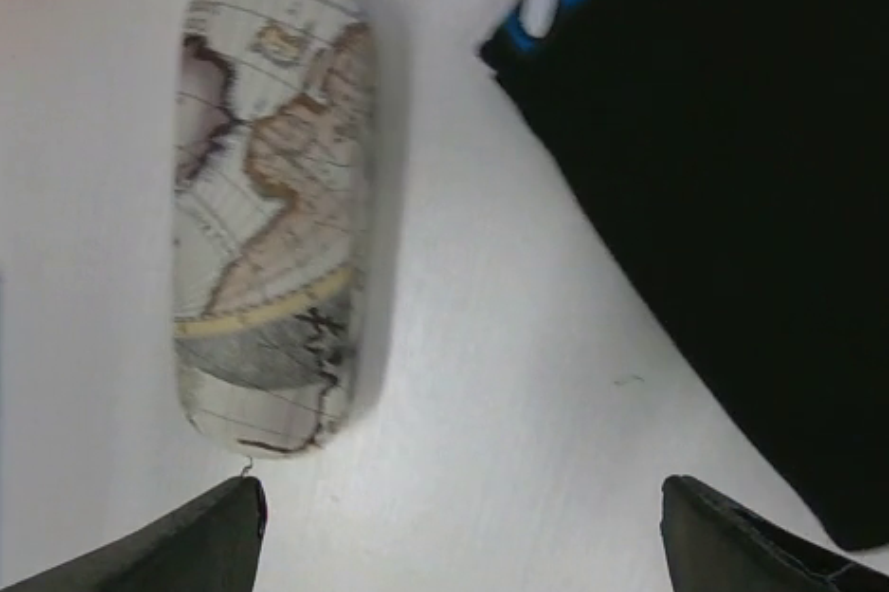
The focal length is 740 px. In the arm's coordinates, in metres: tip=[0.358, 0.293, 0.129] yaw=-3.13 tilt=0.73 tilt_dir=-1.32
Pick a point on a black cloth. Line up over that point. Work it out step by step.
Black cloth: at (831, 198)
Going straight down, the gripper lands at: (530, 394)
Offset right in the picture ~ 0.089 m
Offset up in the picture ~ 0.064 m
Picture right, in the arm's axes = (cos(yaw), sin(yaw)) = (cos(-3.13), sin(-3.13)) = (-1.000, -0.012)
Picture up, in the arm's axes = (-sin(yaw), cos(yaw)) = (0.012, -1.000)
Move = offset right * picture right + offset up * picture up = 0.089 * (-1.000, -0.012) + 0.064 * (0.012, -1.000) = (-0.088, -0.065) m
Goal = tip + move = (0.358, 0.293) + (-0.088, -0.065) = (0.270, 0.228) m
Length of the move = sqrt((-0.088)**2 + (-0.065)**2) = 0.109 m
Lined up before moving (within 0.02 m)? 0.109 >= 0.02, so no
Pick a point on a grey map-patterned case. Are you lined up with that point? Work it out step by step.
Grey map-patterned case: at (272, 205)
Going straight down, the gripper lands at: (530, 394)
Offset right in the picture ~ -0.076 m
Offset up in the picture ~ 0.062 m
Picture right, in the arm's axes = (cos(yaw), sin(yaw)) = (cos(-3.13), sin(-3.13)) = (-1.000, -0.012)
Picture up, in the arm's axes = (-sin(yaw), cos(yaw)) = (0.012, -1.000)
Move = offset right * picture right + offset up * picture up = -0.076 * (-1.000, -0.012) + 0.062 * (0.012, -1.000) = (0.077, -0.061) m
Goal = tip + move = (0.358, 0.293) + (0.077, -0.061) = (0.435, 0.232) m
Length of the move = sqrt(0.077**2 + (-0.061)**2) = 0.098 m
Lined up (within 0.02 m)? 0.098 >= 0.02, so no
